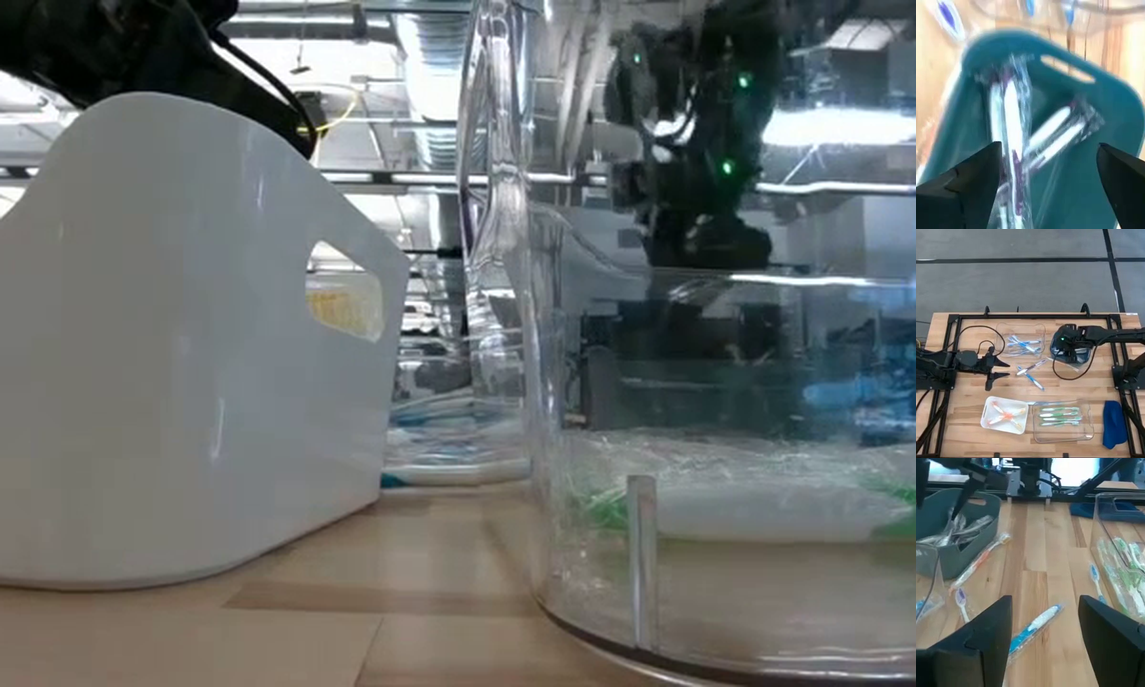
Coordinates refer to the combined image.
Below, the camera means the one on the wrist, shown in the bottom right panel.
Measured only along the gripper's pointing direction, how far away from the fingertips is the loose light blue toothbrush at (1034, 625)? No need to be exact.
Around 17cm forward.
